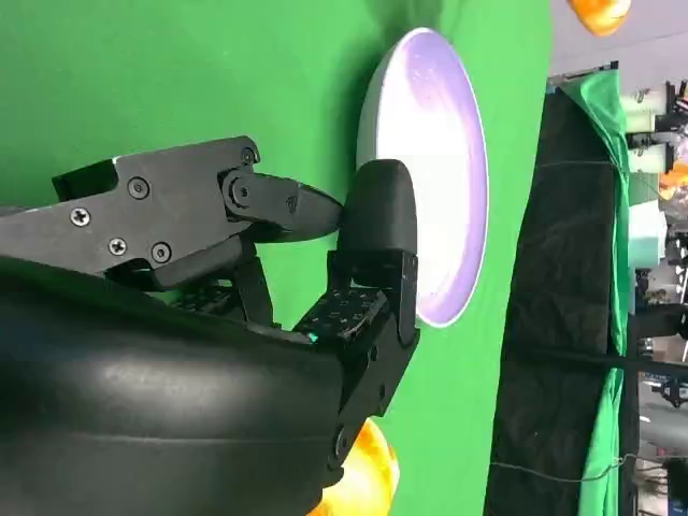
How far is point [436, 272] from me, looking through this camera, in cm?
34.2 cm.
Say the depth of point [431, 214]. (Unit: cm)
33.7 cm.
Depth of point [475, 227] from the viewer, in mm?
373 mm.
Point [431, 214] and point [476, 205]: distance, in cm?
6.2 cm.
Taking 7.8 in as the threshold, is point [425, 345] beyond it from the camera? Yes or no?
Yes.
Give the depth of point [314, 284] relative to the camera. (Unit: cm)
23.7 cm.
